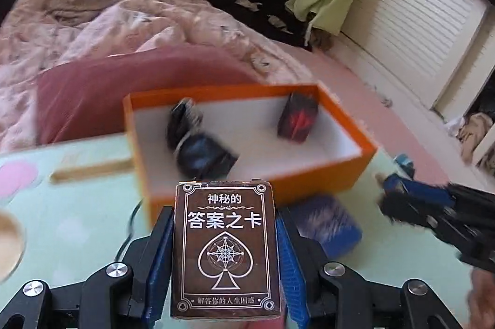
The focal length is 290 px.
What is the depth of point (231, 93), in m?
0.31
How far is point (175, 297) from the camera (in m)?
0.09
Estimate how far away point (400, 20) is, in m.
0.82
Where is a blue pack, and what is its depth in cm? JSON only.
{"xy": [327, 222], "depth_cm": 24.8}
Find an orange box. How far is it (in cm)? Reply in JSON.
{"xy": [336, 171], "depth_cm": 25.9}
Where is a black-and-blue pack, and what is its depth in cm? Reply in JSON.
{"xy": [201, 148], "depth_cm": 26.7}
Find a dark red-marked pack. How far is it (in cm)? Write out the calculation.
Position in the image: (297, 116)
Edges: (289, 140), (307, 94)
Size in pixels = sqrt((307 - 289)**2 + (140 - 94)**2) = 49 px
Real size ~ 6.1 cm
Distance from the camera = focal length * real size / size in pixels = 290 * 6.1 / 49 = 36.1 cm
